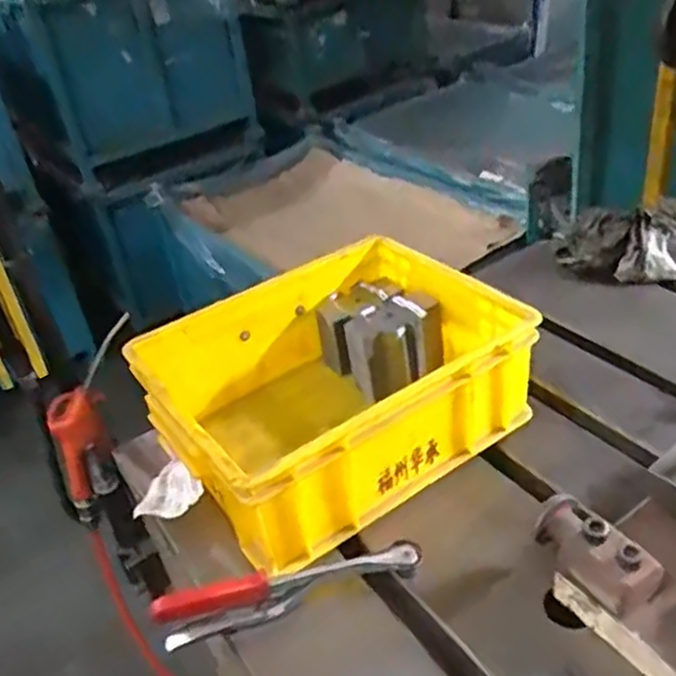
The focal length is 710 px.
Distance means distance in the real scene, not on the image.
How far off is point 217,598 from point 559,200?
71.69 inches

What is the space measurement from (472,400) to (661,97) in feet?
3.505

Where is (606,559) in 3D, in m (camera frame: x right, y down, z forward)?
(0.199, 0.164, 0.528)

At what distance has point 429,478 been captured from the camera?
0.700 m

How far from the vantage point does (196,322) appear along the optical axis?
787mm

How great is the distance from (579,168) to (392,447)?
146.7cm

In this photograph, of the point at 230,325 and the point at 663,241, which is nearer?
the point at 230,325

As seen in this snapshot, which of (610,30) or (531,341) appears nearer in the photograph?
(531,341)

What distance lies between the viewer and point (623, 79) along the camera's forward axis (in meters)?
1.730

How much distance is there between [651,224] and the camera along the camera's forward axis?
3.305 ft

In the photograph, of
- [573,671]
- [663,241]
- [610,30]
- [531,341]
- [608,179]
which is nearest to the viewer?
[573,671]

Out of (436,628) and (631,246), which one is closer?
(436,628)

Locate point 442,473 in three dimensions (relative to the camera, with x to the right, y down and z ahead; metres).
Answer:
(0.104, 0.135, 0.708)

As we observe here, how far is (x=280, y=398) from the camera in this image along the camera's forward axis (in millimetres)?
861

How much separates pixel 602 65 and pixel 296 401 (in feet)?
4.355

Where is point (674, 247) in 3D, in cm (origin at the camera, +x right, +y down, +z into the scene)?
(47.4, -12.7, 100.4)

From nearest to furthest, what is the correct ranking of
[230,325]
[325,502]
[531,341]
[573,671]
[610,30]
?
[573,671] → [325,502] → [531,341] → [230,325] → [610,30]

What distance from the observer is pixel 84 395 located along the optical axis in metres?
0.830

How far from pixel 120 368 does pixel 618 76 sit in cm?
145.7

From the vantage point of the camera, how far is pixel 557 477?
692 millimetres

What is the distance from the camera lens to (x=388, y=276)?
0.912m

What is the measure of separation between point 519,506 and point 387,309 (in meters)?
0.259

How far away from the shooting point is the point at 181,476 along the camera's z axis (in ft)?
2.378
